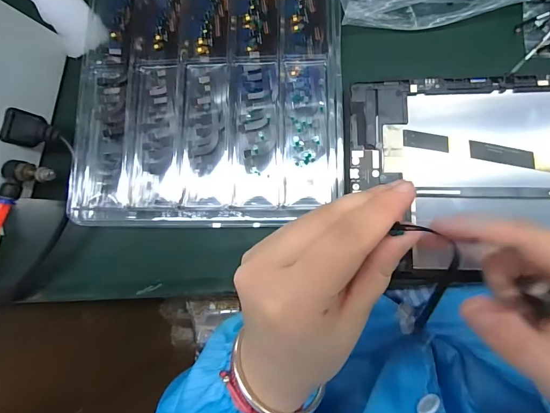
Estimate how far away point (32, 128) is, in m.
0.287
